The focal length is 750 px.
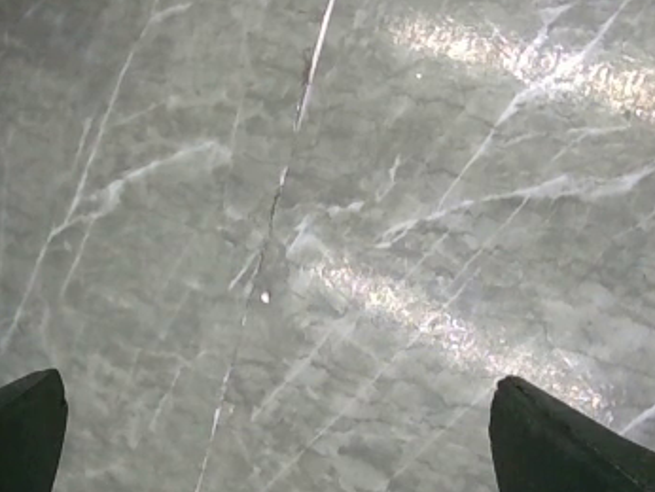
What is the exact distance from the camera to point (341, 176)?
316 mm

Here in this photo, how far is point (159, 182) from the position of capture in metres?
0.39

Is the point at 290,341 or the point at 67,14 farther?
the point at 67,14

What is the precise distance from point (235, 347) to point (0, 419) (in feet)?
0.80

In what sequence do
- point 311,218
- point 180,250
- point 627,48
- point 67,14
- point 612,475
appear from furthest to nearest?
1. point 67,14
2. point 180,250
3. point 311,218
4. point 627,48
5. point 612,475

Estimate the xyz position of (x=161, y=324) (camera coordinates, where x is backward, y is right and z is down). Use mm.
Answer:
(-390, -88, 42)

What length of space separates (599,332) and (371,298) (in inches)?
3.63

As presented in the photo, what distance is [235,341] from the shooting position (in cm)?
35.8

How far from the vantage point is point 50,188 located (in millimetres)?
447

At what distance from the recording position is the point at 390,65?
0.30 meters

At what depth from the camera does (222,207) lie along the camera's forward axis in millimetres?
359

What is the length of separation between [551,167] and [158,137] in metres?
0.21

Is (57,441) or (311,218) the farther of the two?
(311,218)

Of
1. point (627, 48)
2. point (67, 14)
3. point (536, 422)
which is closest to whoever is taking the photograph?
point (536, 422)

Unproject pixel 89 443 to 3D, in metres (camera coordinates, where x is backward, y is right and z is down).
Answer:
(-0.436, -0.143, 0.119)

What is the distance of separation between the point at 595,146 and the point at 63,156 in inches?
12.05

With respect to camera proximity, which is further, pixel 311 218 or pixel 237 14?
pixel 237 14

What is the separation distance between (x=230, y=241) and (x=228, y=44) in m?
0.09

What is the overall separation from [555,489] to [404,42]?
0.719 feet

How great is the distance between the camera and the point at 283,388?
341 mm

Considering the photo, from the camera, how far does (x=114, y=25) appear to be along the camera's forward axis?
0.40 metres

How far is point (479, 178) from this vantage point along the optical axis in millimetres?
279

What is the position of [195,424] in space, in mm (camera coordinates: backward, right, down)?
(-378, -68, 93)
